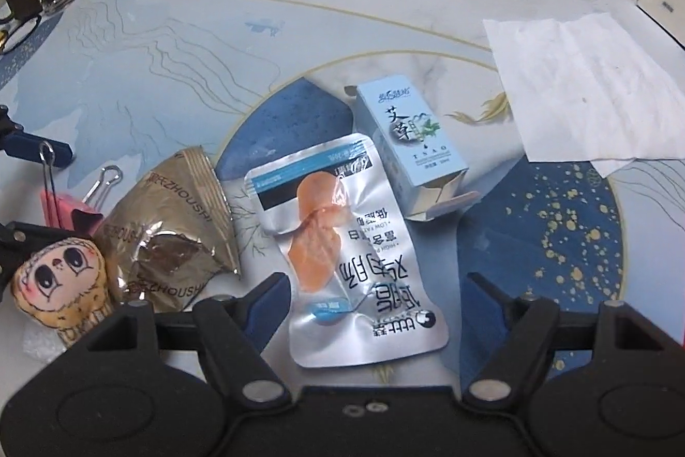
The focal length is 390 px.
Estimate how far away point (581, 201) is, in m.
0.21
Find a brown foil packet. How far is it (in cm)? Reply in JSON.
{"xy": [163, 241], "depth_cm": 14.9}
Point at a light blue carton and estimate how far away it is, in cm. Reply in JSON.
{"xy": [425, 166], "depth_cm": 17.9}
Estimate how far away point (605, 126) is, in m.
0.24
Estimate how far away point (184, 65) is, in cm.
26.4
